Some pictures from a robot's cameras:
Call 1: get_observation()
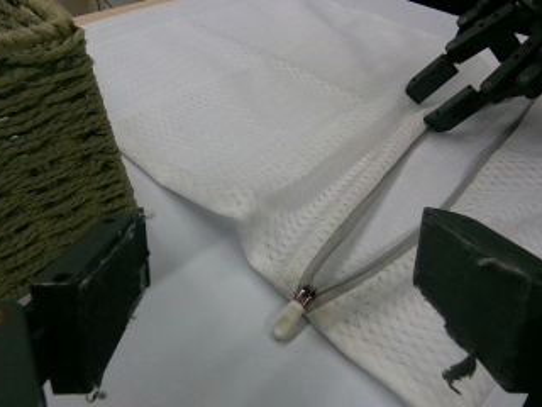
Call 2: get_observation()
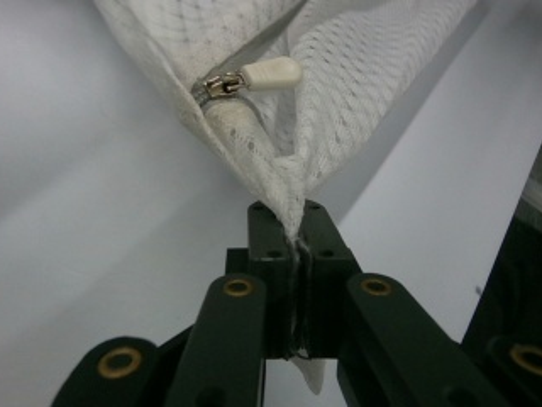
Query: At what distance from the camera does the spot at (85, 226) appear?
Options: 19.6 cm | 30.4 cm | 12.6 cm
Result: 12.6 cm
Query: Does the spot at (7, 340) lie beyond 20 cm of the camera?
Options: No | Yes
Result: No
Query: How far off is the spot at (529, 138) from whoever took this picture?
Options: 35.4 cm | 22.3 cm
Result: 22.3 cm
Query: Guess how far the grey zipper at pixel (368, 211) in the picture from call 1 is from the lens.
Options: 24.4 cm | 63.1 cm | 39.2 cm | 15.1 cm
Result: 24.4 cm
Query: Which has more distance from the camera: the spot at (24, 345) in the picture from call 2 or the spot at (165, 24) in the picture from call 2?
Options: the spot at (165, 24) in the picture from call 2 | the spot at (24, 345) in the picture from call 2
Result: the spot at (165, 24) in the picture from call 2
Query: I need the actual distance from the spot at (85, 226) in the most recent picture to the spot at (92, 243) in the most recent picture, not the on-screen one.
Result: 0.7 cm
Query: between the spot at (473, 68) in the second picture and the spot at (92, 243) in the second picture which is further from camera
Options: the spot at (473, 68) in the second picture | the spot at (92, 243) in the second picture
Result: the spot at (473, 68) in the second picture
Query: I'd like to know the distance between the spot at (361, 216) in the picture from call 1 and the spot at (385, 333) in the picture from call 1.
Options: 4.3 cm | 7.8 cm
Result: 7.8 cm
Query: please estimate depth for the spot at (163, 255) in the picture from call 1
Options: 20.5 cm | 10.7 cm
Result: 20.5 cm
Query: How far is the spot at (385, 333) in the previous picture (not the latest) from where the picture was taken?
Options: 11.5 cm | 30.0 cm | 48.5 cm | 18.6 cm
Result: 18.6 cm
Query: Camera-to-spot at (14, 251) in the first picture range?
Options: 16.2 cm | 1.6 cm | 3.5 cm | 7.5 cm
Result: 16.2 cm
